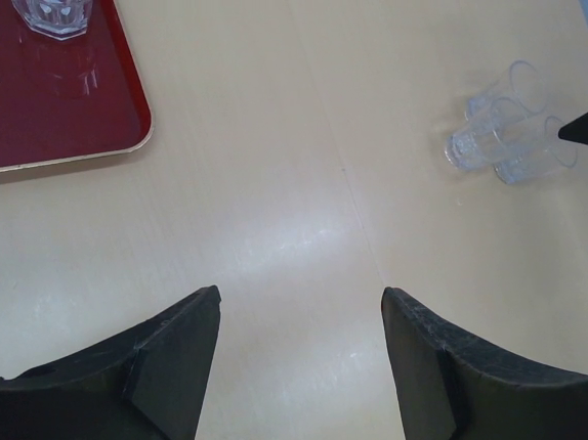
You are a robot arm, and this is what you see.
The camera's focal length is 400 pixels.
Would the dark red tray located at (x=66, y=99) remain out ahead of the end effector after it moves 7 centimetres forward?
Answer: yes
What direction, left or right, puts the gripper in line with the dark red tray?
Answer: left
